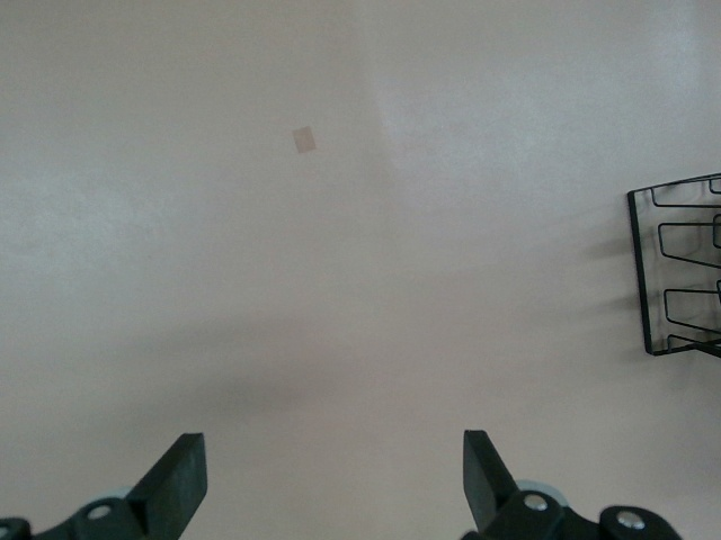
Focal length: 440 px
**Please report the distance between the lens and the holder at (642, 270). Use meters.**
0.575 meters.

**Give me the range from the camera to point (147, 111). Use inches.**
21.4 inches.

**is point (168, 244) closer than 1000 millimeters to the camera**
Yes.

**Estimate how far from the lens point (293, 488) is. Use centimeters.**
60.7 centimeters.

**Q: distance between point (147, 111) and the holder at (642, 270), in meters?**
0.673 meters.

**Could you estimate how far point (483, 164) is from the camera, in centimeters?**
55.8 centimeters.

